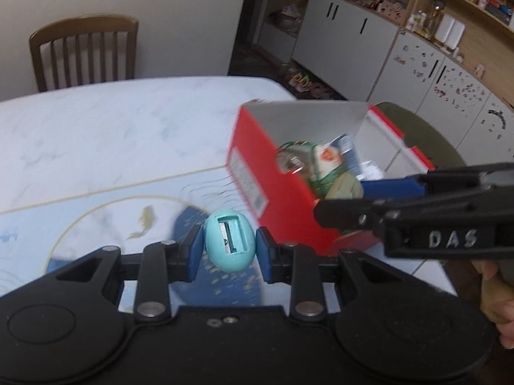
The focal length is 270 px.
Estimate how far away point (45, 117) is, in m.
0.399
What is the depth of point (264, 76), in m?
2.475
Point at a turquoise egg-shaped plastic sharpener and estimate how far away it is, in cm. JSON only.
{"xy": [230, 236], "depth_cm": 15.0}
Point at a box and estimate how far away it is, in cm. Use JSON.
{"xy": [282, 202], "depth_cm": 28.1}
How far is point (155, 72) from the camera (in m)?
1.227
